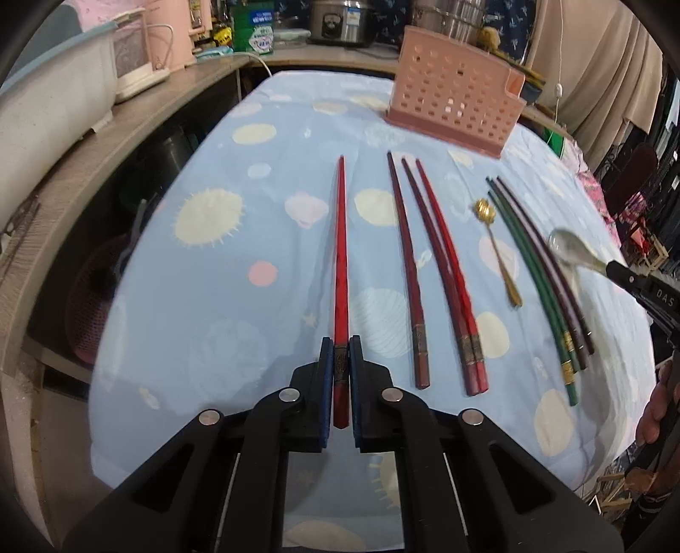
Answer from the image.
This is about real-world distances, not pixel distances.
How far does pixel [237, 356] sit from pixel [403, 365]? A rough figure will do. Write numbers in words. Ten centimetres.
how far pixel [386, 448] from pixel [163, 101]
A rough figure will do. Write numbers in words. Forty-seven centimetres.
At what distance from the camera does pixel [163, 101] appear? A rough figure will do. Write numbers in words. Twenty-six centimetres.
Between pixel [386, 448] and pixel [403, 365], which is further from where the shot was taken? Pixel [403, 365].
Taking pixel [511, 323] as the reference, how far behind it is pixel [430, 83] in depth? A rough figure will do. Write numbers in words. Eight centimetres.
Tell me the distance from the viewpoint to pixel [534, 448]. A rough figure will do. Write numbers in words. Eleven centimetres.
